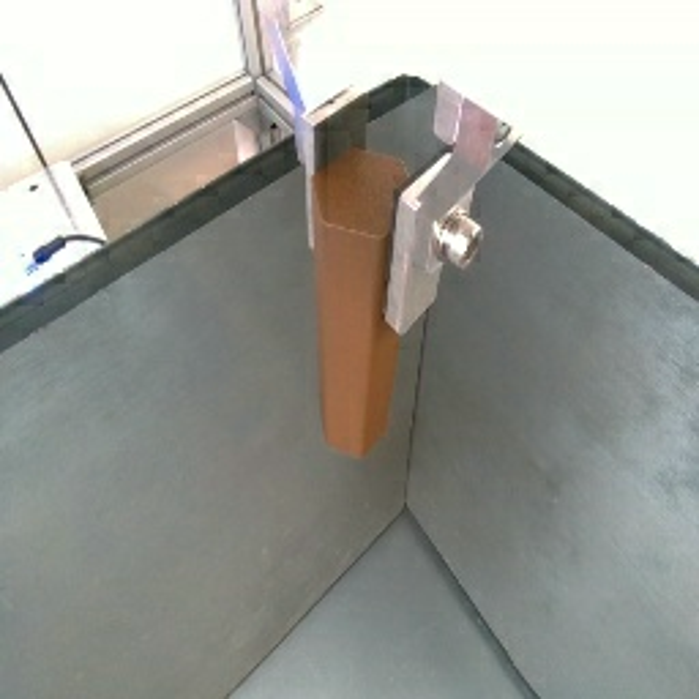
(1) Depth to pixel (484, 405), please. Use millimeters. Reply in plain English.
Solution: Roughly 303 millimetres.
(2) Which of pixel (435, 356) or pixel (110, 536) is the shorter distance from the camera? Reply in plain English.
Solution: Pixel (110, 536), it seems.
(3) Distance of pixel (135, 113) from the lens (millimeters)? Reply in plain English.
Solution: Approximately 698 millimetres.
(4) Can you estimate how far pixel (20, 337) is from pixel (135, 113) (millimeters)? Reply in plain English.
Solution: About 577 millimetres, straight-line.
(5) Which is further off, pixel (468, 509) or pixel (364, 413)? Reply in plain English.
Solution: Pixel (468, 509), I'd say.
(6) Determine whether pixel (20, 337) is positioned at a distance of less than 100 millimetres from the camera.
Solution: No
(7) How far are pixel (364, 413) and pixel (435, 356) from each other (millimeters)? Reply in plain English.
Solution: Roughly 155 millimetres.
